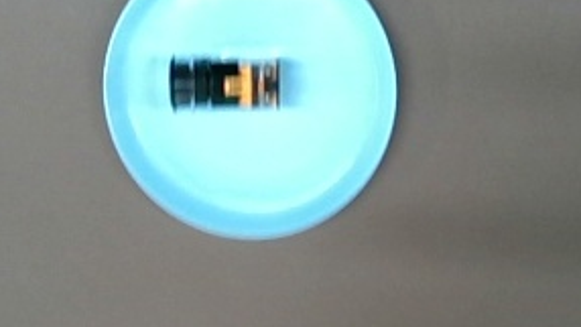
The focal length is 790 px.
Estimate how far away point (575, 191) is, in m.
0.503
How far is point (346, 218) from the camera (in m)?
0.527
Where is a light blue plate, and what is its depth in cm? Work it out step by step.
Position in the image: (254, 173)
Edge pixels: (104, 89), (395, 89)
Apparent span = 395 - 104 = 291 px
Actual span ≈ 18.4 cm
Distance from the camera = focal length · actual span / apparent span = 790 · 18.4 / 291 = 50.0 cm
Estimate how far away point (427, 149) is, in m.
0.507
